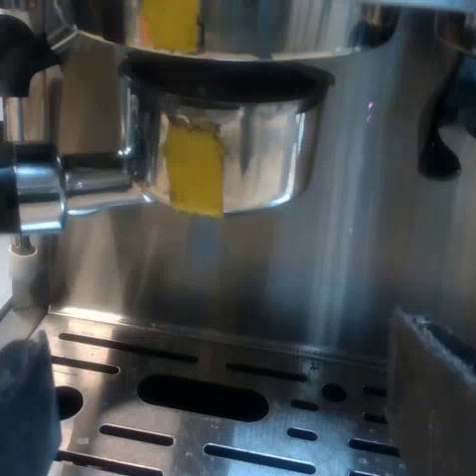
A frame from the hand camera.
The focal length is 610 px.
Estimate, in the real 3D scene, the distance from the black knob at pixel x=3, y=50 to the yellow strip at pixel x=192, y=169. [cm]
They're about 11.4 cm apart.
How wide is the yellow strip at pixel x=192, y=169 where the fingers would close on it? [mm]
It measures about 16 mm.
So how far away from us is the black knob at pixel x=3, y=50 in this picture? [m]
The depth is 0.232 m.
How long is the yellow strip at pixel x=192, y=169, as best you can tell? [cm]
Roughly 2.5 cm.
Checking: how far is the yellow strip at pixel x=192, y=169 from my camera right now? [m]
About 0.164 m.
